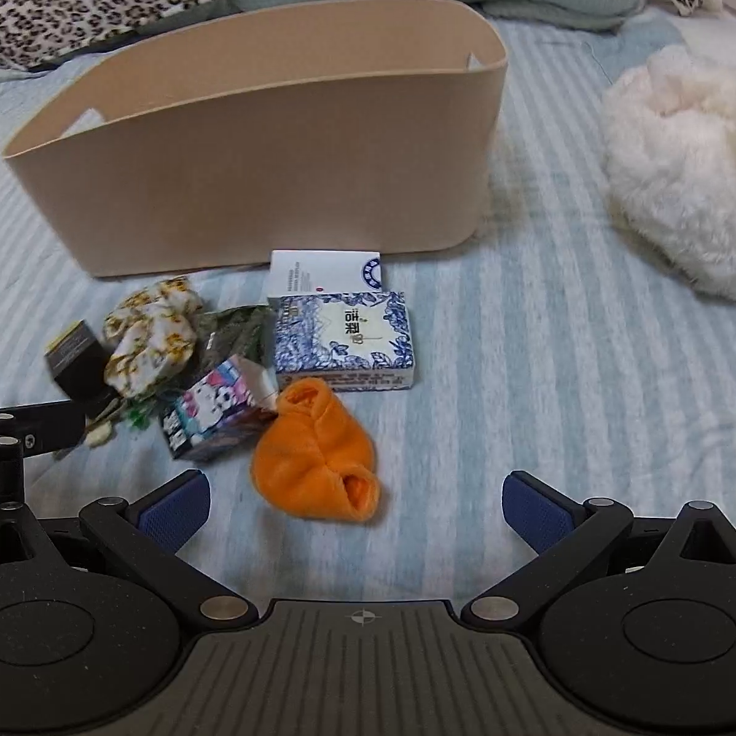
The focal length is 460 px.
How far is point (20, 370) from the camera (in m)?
0.237
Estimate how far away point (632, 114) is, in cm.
22.6
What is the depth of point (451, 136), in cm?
18.8
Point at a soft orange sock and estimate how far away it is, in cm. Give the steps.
Location: (316, 459)
Endpoints: (312, 519), (324, 382)
Size in pixels = sqrt((324 - 312)^2 + (519 - 382)^2) = 138 px
True size: about 5.6 cm
Distance from the camera = focal length * true size / size in pixels = 460 * 5.6 / 138 = 18.7 cm
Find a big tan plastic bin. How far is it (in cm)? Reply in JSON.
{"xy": [254, 184], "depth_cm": 20.7}
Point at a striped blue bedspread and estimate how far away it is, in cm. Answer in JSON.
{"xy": [549, 368], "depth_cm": 21.9}
